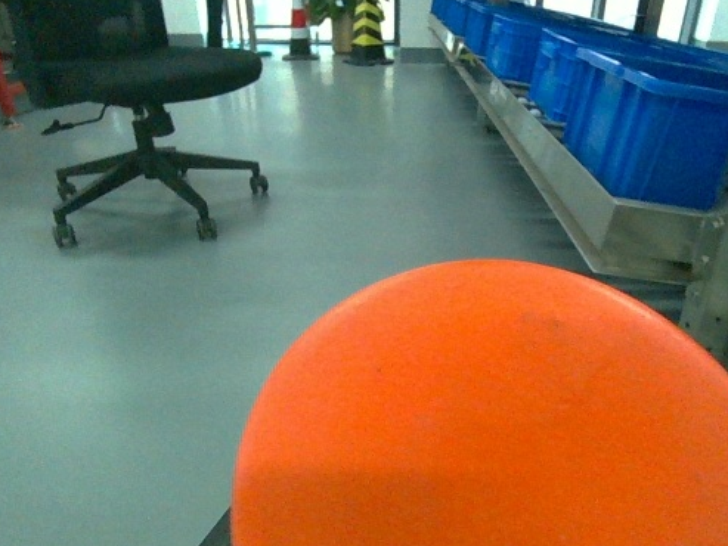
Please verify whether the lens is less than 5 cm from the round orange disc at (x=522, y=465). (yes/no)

No

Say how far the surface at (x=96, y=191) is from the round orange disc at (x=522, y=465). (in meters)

Approximately 1.787 m

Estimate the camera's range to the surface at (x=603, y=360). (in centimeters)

Approximately 7.1 cm

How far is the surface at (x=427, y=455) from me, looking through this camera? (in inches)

Approximately 2.7 in

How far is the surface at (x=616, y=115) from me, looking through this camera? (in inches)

Approximately 33.7 in

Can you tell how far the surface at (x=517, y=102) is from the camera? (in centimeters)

Approximately 135.8 cm

